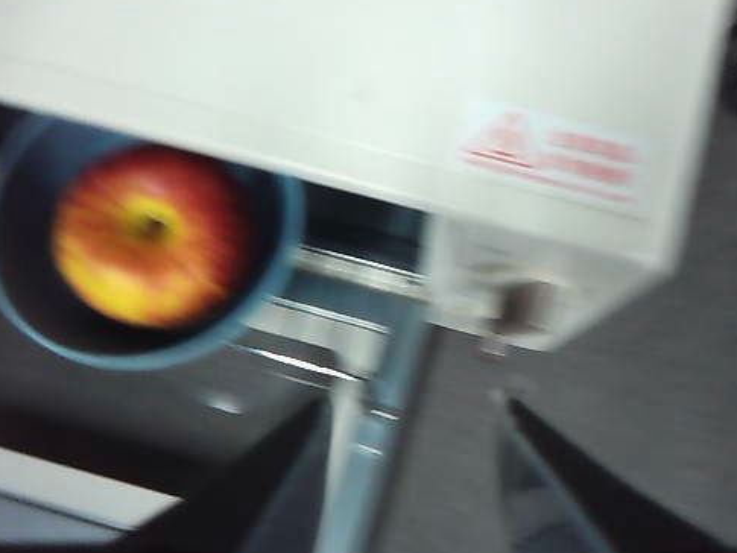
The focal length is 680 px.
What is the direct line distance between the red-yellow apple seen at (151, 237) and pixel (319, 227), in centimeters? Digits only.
12.6

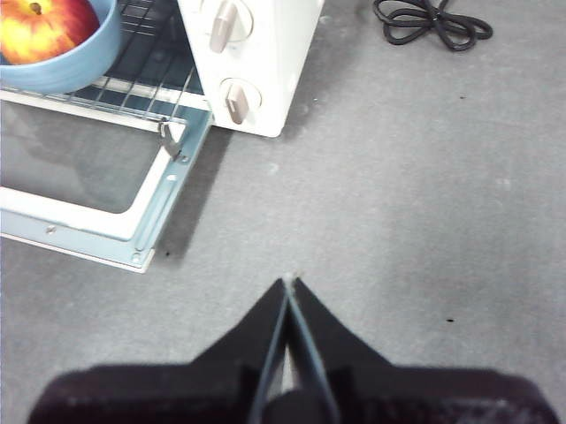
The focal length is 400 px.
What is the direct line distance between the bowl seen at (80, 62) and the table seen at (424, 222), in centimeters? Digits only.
31.0

